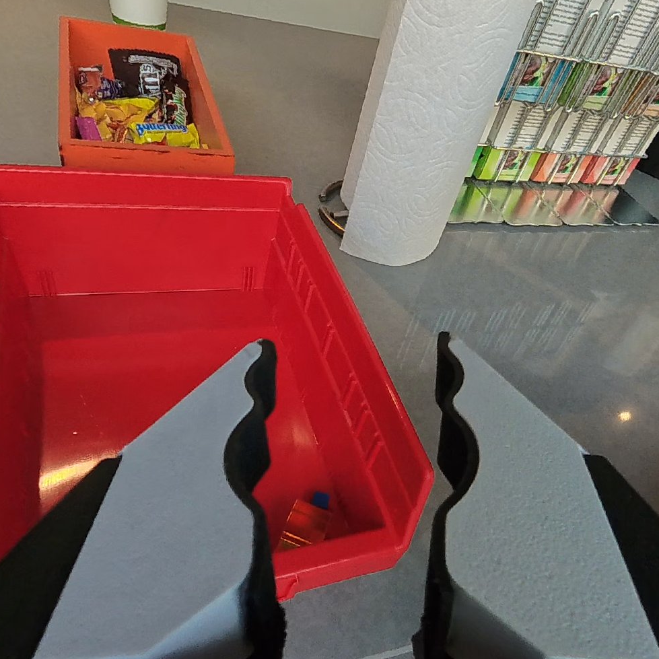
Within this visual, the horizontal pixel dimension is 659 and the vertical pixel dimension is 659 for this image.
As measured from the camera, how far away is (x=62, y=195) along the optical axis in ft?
1.32

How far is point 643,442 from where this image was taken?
0.45 m

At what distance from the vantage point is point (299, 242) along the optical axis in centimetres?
41.9

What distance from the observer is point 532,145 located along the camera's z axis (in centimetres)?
71.8

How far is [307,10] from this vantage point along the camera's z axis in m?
2.40

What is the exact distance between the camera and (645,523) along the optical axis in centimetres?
7.4

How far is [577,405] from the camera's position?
47.2 centimetres
